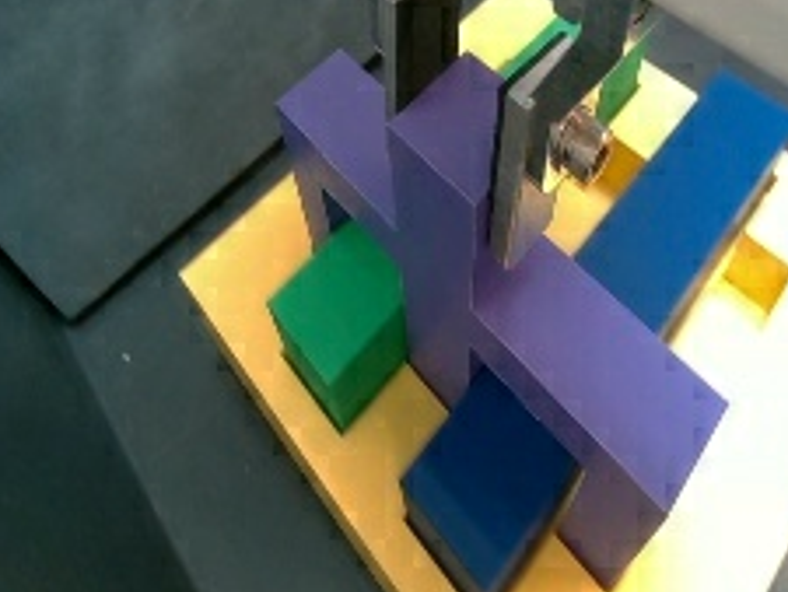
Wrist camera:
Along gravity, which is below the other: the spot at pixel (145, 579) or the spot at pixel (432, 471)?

The spot at pixel (145, 579).

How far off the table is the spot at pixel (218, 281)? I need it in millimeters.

Roughly 53 mm.

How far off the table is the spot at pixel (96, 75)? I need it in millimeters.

Roughly 64 mm.

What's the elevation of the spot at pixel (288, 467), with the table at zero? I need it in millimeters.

Roughly 0 mm.

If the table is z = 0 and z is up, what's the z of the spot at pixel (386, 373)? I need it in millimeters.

Roughly 56 mm.

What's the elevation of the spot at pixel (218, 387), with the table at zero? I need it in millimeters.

Roughly 0 mm.

